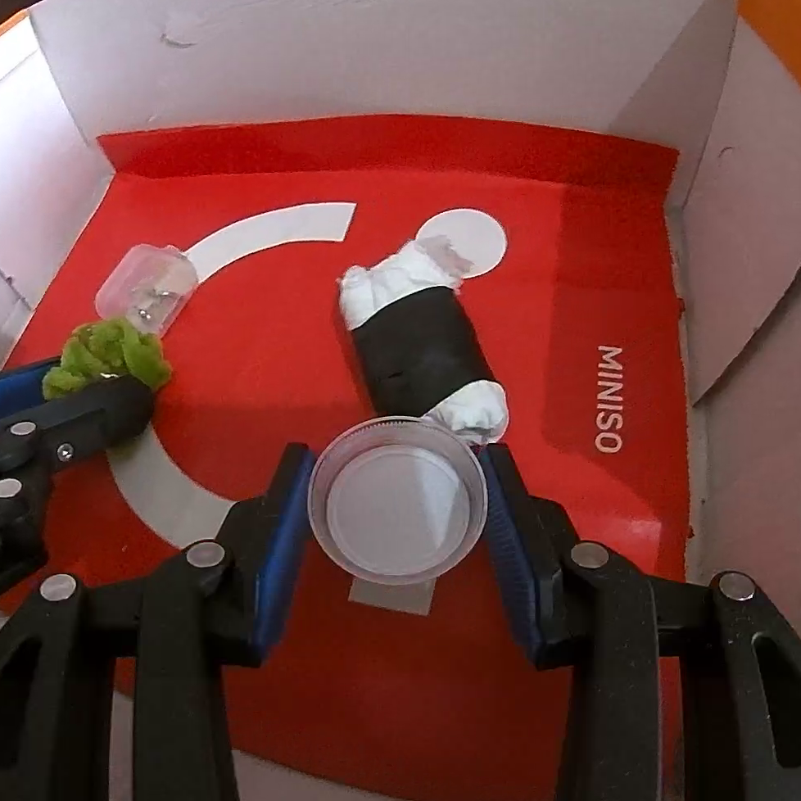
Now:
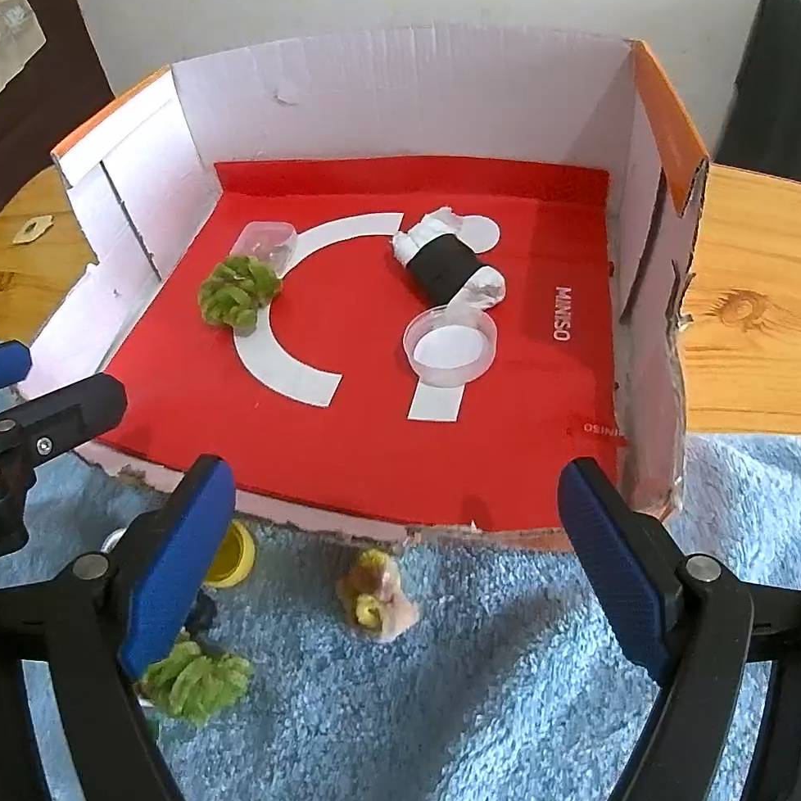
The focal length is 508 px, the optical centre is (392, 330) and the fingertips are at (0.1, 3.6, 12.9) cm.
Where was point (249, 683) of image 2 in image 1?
out of view
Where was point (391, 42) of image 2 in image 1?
out of view
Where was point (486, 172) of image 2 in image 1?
[489, 141]
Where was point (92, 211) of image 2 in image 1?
out of view
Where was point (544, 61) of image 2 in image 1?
out of view
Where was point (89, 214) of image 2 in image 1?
out of view
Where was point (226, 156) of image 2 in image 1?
[112, 126]
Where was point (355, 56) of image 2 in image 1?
out of view
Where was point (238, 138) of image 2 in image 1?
[126, 98]
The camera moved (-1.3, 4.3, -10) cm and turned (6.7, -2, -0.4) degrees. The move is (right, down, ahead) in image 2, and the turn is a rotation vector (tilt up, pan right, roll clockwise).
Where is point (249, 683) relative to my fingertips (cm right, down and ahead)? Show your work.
Match in image 1: out of view, so can't triangulate
Depth ≈ 14.5 cm
Right of the camera ≈ -5.2 cm
Down from the camera ≈ 12.7 cm
Offset = (right, down, depth) - fingertips = (-5.2, 12.7, 14.5) - (0.1, 3.6, 12.9) = (-5.3, 9.1, 1.6) cm
Would the fingertips close on that exact spot? no
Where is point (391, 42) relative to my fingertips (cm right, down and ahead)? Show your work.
Match in image 1: out of view, so can't triangulate
Depth ≈ 24.1 cm
Right of the camera ≈ -0.1 cm
Down from the camera ≈ -15.5 cm
Offset = (right, down, depth) - fingertips = (-0.1, -15.5, 24.1) - (0.1, 3.6, 12.9) = (-0.2, -19.1, 11.2) cm
Would the fingertips close on that exact spot? no
